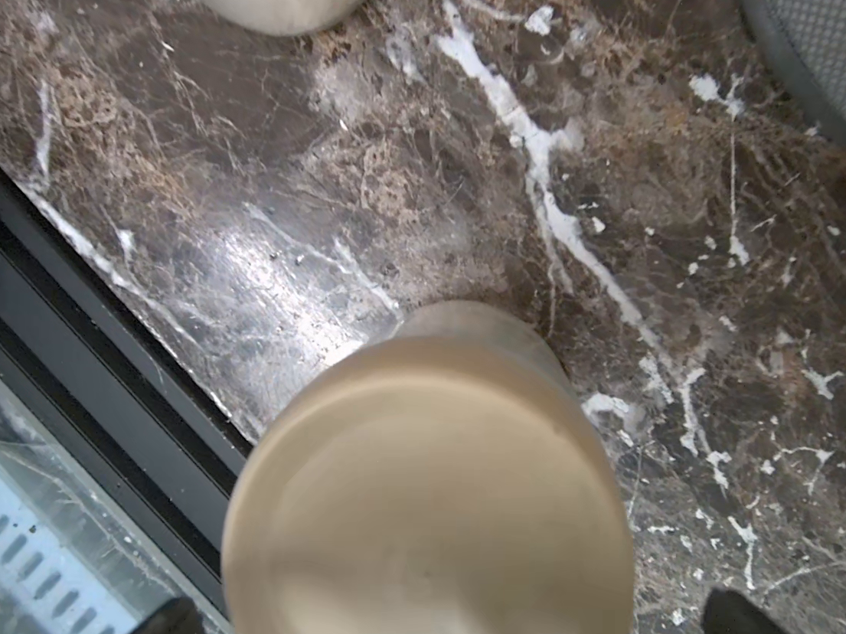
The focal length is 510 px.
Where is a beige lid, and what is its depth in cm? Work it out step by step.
Position in the image: (427, 564)
Opposite edges: (234, 624), (619, 499)
Apparent span = sqrt((619 - 234)^2 + (624 - 499)^2) = 405 px
True span ≈ 7.9 cm
Distance from the camera = focal length * true span / apparent span = 510 * 7.9 / 405 = 9.9 cm
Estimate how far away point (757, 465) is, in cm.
20.2
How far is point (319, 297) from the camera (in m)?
0.206
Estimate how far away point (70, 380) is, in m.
0.218
